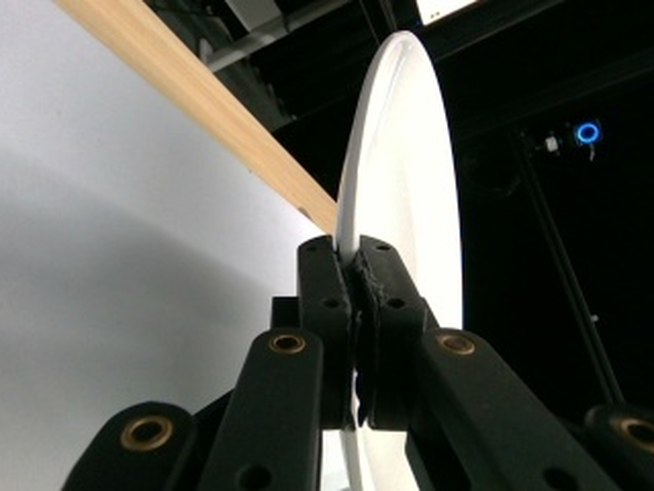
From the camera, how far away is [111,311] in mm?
182

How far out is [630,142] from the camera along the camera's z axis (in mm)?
1287

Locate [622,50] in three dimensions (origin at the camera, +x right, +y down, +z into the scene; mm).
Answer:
(761, -504, 1176)

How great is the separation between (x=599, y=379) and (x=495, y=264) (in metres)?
0.42

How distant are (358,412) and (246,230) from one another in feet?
0.75

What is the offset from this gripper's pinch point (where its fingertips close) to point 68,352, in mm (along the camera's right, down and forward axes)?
(-100, 32, 45)

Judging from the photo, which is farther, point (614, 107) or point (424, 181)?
point (614, 107)

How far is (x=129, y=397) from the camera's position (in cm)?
17.9

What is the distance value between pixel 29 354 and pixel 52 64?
0.12 meters

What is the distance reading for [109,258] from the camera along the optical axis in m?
0.19

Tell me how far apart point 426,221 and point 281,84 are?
1572 millimetres

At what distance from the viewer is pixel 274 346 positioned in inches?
2.77

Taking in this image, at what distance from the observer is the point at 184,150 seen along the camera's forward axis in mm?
260

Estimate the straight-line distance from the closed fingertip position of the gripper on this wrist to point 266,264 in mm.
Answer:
211

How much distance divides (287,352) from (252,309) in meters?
0.22

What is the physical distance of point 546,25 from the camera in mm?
1235

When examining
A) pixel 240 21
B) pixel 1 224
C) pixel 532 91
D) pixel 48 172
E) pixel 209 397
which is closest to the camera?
pixel 1 224

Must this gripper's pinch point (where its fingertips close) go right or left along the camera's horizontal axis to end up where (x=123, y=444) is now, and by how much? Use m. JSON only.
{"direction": "left", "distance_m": 0.028}

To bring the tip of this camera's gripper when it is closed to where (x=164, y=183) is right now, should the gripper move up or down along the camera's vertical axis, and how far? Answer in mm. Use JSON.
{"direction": "up", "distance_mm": 41}

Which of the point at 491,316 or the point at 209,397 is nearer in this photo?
the point at 209,397

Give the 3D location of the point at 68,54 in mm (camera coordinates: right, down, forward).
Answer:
(-118, -87, 196)

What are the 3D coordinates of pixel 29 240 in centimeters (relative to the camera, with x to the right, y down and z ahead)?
(-10.9, -0.2, 15.6)

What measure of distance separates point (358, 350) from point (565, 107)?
1.42 m

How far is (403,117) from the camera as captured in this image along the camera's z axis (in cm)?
22.0

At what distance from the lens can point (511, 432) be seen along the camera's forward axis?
5.5 centimetres

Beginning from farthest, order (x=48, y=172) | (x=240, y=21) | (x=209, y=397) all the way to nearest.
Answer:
(x=240, y=21) > (x=209, y=397) > (x=48, y=172)

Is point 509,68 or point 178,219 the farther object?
point 509,68
